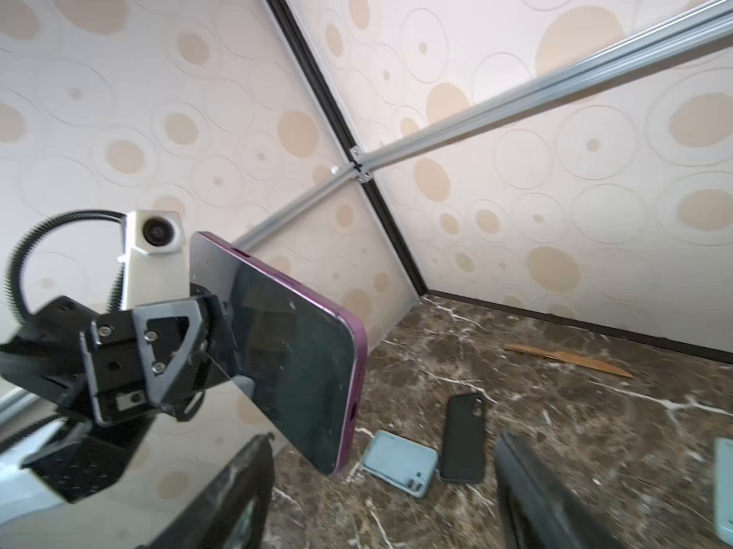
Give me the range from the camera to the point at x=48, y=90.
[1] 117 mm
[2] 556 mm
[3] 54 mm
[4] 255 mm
2
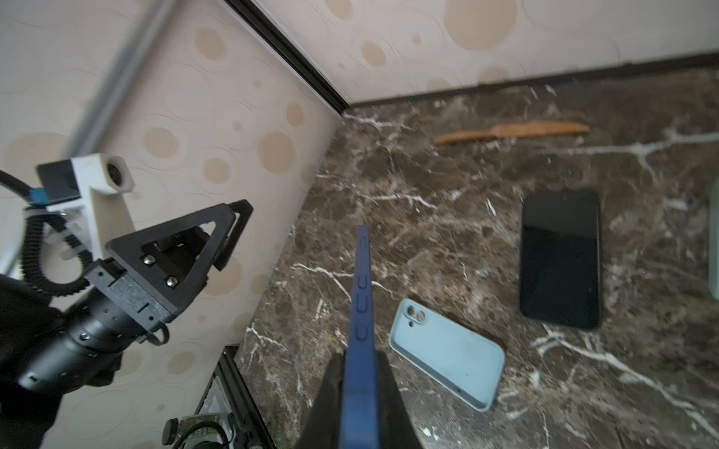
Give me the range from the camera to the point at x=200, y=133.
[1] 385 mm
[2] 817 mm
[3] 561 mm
3
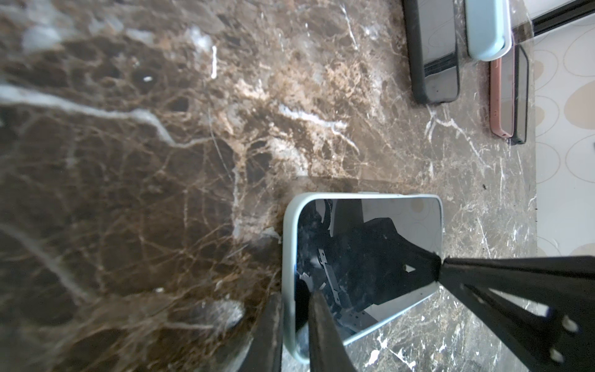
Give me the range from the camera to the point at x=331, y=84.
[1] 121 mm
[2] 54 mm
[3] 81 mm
1
